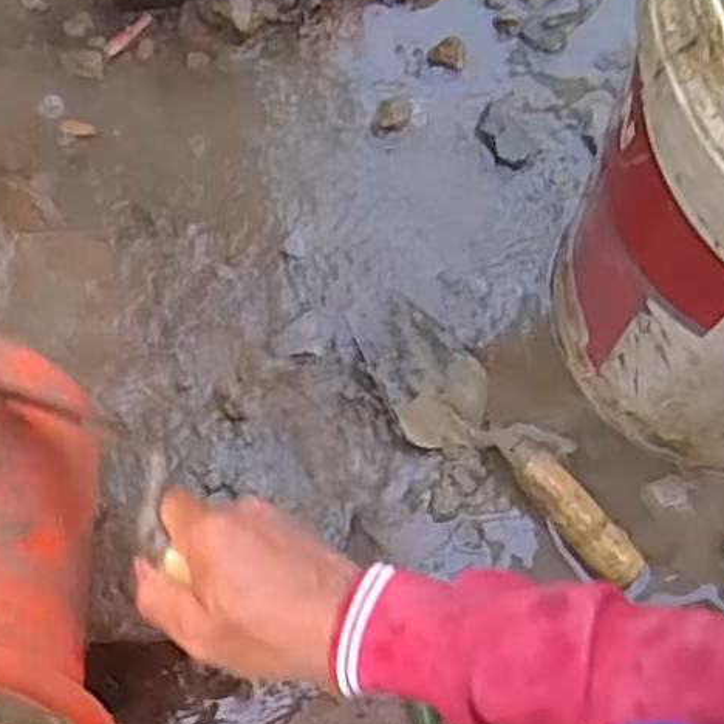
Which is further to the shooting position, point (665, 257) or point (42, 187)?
point (42, 187)

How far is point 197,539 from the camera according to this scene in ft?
1.36

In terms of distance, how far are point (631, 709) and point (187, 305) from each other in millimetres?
471

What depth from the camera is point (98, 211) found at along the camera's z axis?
2.429ft

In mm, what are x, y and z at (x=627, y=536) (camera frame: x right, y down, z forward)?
(195, 129, 659)

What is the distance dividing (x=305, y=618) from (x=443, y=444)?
0.29 metres

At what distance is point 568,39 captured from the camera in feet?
2.63

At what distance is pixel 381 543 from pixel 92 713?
10.70 inches

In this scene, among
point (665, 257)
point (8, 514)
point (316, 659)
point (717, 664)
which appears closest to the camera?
point (717, 664)

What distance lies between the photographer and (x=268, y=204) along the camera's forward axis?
745mm

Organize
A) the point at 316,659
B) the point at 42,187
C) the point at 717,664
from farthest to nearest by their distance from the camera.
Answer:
1. the point at 42,187
2. the point at 316,659
3. the point at 717,664

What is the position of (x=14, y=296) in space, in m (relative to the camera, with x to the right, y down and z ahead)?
(-0.275, -0.051, 0.708)

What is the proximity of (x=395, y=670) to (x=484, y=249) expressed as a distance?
42.4 cm

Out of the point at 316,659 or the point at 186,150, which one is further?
the point at 186,150

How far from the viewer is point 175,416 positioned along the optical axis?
686mm

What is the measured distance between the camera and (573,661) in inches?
14.46

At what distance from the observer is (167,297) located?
713mm

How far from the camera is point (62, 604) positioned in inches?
17.99

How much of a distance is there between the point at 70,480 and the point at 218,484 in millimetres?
179

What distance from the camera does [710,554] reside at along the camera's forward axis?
660 mm

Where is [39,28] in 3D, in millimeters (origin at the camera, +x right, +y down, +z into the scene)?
(-281, -288, 797)

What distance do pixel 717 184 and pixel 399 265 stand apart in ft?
1.17

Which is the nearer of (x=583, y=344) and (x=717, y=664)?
(x=717, y=664)
